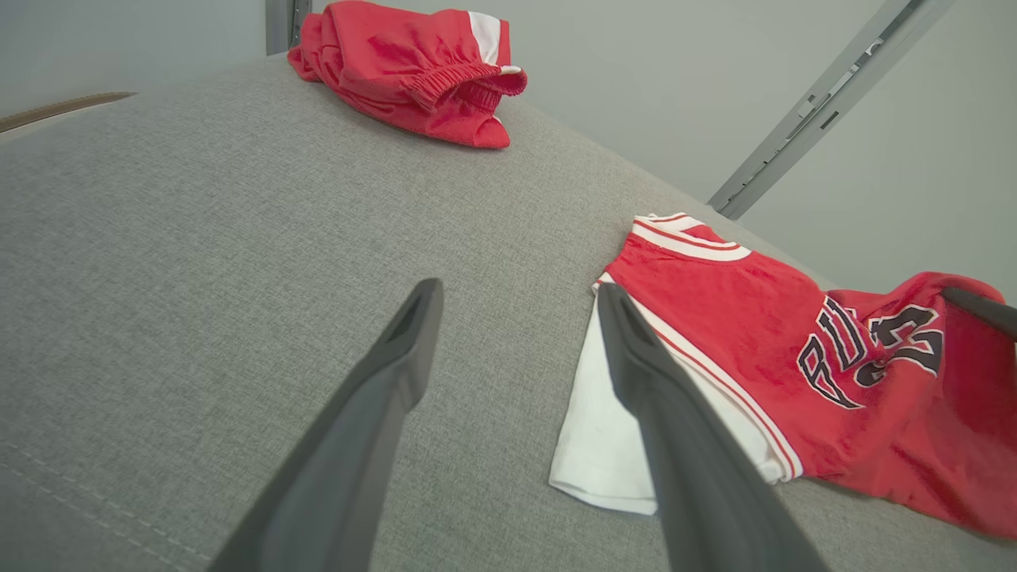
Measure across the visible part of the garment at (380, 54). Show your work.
Actual size ≈ 18.4 cm
Endpoints: (301, 33), (520, 92)
Apparent size = sqrt((520 - 301)^2 + (92 - 33)^2) = 227 px
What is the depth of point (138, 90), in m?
0.54
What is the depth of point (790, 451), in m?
0.22
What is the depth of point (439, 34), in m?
0.30
